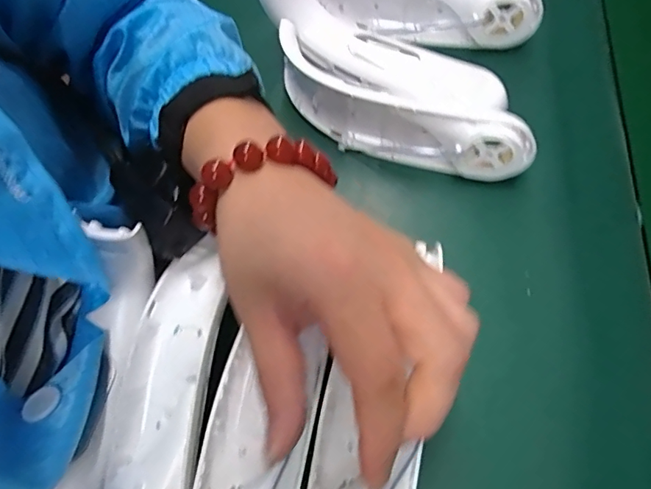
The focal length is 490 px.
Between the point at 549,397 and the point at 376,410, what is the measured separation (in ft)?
0.59

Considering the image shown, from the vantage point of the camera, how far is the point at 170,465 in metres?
0.26

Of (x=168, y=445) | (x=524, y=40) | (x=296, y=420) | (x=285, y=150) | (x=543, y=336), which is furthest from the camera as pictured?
(x=524, y=40)

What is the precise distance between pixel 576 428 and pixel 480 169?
169mm

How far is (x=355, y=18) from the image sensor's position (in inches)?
15.80

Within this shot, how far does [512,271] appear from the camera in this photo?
1.054 ft

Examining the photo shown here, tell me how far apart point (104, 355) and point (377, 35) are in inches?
12.10

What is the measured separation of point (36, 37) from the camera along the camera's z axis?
26.2cm

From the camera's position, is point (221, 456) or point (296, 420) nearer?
point (296, 420)

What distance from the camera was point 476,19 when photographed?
0.36m

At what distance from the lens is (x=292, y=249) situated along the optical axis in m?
0.19

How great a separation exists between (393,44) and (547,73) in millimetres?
119

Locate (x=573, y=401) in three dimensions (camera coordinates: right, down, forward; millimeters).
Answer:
(149, 94, 299)

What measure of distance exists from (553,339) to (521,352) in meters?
0.02

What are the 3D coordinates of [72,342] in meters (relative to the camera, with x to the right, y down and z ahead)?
(-0.148, 0.057, 0.286)

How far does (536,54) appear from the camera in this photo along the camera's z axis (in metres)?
0.38

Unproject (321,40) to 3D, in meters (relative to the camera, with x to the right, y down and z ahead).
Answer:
(-0.004, -0.161, 0.379)

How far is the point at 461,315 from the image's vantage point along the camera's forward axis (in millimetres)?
193

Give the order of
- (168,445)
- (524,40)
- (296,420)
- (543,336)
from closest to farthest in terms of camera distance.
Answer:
(296,420), (168,445), (543,336), (524,40)

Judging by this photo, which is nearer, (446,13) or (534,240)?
(534,240)

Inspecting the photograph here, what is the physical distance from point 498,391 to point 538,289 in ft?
0.23

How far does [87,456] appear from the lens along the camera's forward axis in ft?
0.89
